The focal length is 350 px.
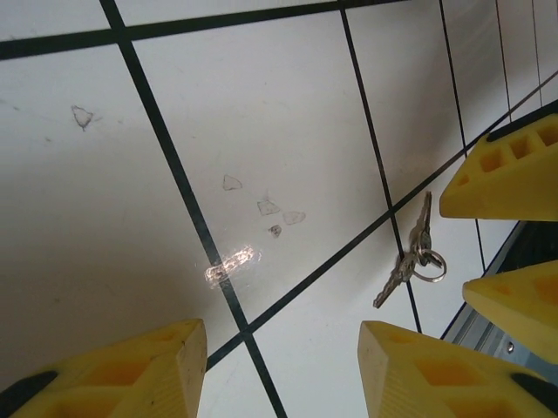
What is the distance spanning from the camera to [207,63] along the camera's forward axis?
10.9 cm

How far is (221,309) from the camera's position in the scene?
4.51 inches

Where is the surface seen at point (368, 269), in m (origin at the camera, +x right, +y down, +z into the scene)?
(0.044, 0.028, 0.167)

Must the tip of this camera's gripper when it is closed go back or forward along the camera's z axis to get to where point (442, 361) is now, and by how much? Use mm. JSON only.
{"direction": "back", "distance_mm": 23}

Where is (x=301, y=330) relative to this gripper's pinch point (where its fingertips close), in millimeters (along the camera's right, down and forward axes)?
(8, 14, 45)

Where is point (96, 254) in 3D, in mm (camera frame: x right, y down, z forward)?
(-47, 11, 90)

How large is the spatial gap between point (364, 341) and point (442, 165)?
0.162 meters

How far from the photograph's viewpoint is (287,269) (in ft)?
0.436

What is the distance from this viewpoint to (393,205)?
0.180 metres

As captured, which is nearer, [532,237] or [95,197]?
[95,197]

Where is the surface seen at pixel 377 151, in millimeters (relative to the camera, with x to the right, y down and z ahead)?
(49, -29, 169)

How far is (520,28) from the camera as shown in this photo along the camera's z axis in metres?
0.304

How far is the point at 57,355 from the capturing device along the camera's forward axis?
0.277ft

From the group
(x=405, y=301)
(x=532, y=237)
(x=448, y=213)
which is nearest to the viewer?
(x=448, y=213)

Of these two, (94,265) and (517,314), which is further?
(517,314)

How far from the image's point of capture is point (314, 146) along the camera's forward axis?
14.1 centimetres

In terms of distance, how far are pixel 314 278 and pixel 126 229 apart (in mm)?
78

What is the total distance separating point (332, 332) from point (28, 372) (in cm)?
11.0

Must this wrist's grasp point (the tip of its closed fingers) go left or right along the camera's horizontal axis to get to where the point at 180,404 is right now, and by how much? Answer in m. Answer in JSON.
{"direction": "left", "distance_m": 0.022}

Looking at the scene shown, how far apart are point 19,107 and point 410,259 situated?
179 millimetres

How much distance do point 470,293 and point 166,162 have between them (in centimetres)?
12.2

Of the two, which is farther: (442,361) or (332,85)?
(332,85)

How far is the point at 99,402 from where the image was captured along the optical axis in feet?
0.191

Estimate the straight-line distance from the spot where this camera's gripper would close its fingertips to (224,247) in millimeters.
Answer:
36

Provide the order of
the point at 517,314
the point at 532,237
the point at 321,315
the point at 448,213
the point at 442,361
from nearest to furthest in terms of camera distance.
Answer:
1. the point at 442,361
2. the point at 517,314
3. the point at 321,315
4. the point at 448,213
5. the point at 532,237

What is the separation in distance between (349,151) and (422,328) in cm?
12.1

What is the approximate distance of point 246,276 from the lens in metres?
0.121
